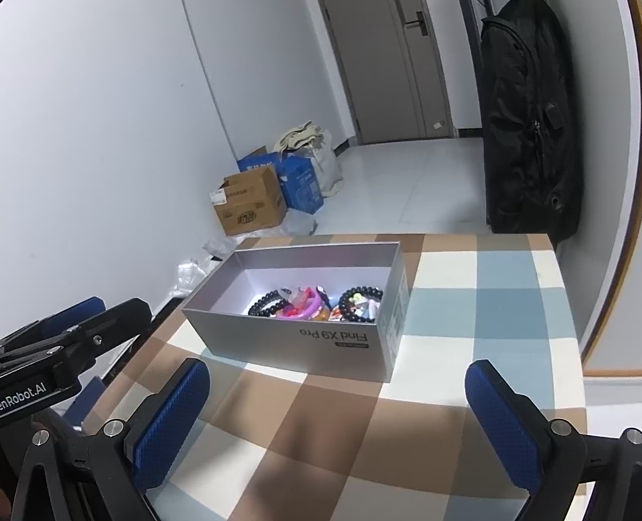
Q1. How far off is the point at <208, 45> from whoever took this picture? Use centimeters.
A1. About 114.7 cm.

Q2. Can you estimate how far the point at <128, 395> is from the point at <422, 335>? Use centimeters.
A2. About 30.2 cm.

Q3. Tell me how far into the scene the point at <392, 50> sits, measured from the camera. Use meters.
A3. About 1.920 m.

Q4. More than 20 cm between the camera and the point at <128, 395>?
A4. Yes.

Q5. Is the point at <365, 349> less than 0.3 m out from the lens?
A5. Yes.

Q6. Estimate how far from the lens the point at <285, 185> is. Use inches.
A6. About 53.2 in.

